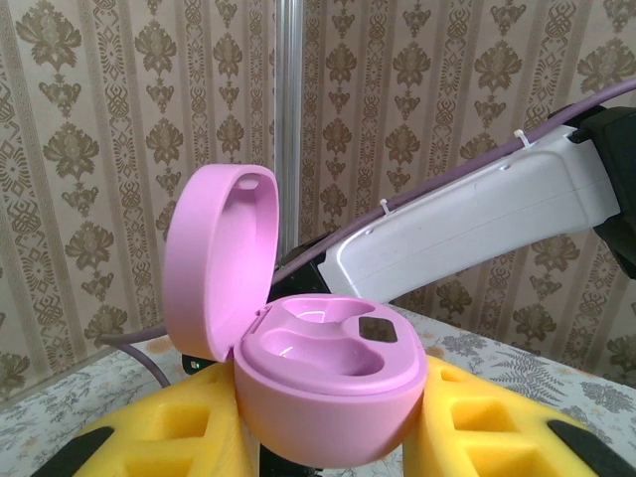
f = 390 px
Does the case near (328, 388) lie farther from the camera than point (446, 310)?
=> No.
What distance is point (230, 288) from the camera at?
=> Roughly 10.0 centimetres from the viewpoint.
Is the camera more than 100 centimetres away from point (575, 305)?
=> No.
